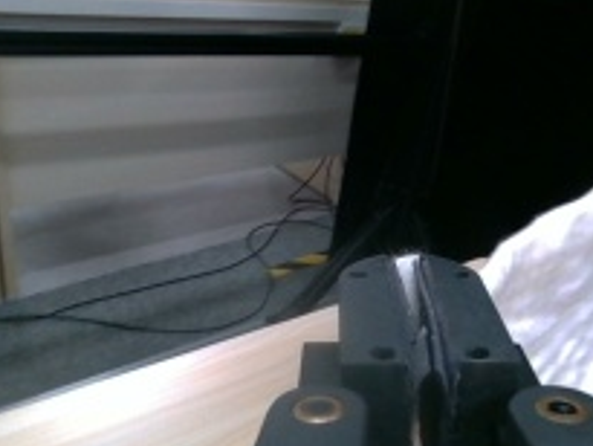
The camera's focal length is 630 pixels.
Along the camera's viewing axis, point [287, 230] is 6.8 feet out.
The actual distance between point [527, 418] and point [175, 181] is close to 5.6 feet.
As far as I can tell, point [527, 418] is 0.2 feet from the camera.
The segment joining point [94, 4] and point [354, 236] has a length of 2.6 feet.
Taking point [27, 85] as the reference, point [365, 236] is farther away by 0.9 feet.
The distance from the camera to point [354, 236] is 5.5 feet.
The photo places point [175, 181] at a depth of 5.6 feet.
